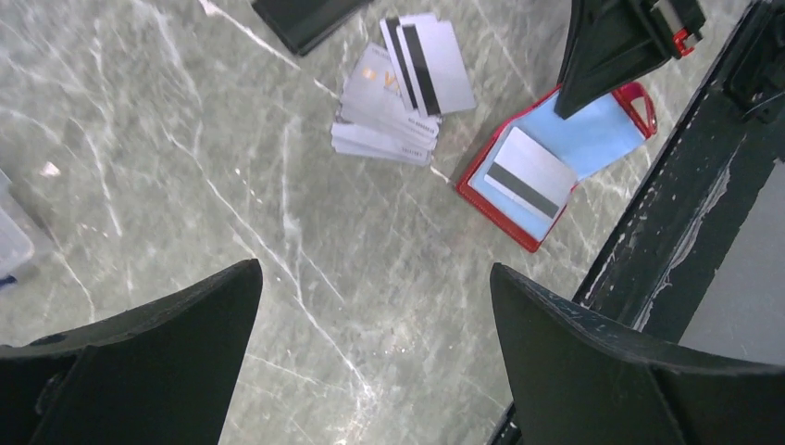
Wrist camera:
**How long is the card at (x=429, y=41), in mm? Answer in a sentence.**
It measures roughly 85 millimeters.

